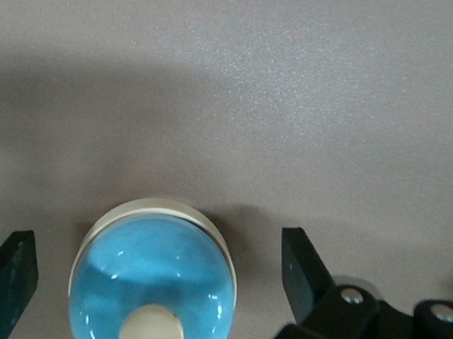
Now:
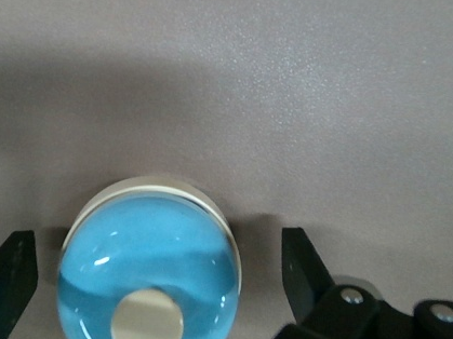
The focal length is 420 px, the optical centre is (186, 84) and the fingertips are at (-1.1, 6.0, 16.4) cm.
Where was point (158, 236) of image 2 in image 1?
[160, 256]
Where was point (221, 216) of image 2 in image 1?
[217, 235]
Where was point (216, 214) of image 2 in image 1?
[214, 233]
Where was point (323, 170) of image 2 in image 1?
[317, 169]
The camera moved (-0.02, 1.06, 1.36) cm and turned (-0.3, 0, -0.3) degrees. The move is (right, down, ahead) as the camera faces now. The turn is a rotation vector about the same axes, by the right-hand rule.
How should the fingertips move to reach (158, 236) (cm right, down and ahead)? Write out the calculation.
Same point in image 1: (160, 256)
Lens distortion: small
With the camera's turn undone = (160, 256) rotated by (0.3, 0, 0.3) degrees = (159, 253)
Disparity in y = 253 - 236 = 17 px
Pixels from centre = 253 - 84 = 169 px
Depth = (focal length * move down - pixels from centre * move ahead) / disparity = (420 * 1.06 - 169 * 1.36) / 17 = (445.2 - 229.84) / 17 = 215.36 / 17 = 12.7 cm
Right of the camera = (x - centre x) * depth / focal length = (158 - 186) * 12.7 / 420 = -0.8 cm
Down from the camera = (y - centre y) * depth / focal length = (236 - 84) * 12.7 / 420 = 4.6 cm
From the fingertips = (right, down, depth) - fingertips = (-0.8, 4.6, 12.7) - (-1.1, 6.0, 16.4) = (0.3, -1.4, -3.7) cm
Would closing now pinch that exact spot? no
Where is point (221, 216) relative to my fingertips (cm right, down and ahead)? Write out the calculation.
Same point in image 1: (217, 235)
Lens distortion: small
With the camera's turn undone = (217, 235) rotated by (0.3, 0, 0.3) degrees = (216, 233)
Disparity in y = 233 - 216 = 17 px
Pixels from centre = 233 - 84 = 149 px
Depth = (focal length * move down - pixels from centre * move ahead) / disparity = (420 * 1.06 - 149 * 1.36) / 17 = (445.2 - 202.64) / 17 = 242.56 / 17 = 14.3 cm
Right of the camera = (x - centre x) * depth / focal length = (221 - 186) * 14.3 / 420 = 1.2 cm
Down from the camera = (y - centre y) * depth / focal length = (216 - 84) * 14.3 / 420 = 4.5 cm
From the fingertips = (right, down, depth) - fingertips = (1.2, 4.5, 14.3) - (-1.1, 6.0, 16.4) = (2.3, -1.5, -2.1) cm
Would closing now pinch that exact spot? maybe
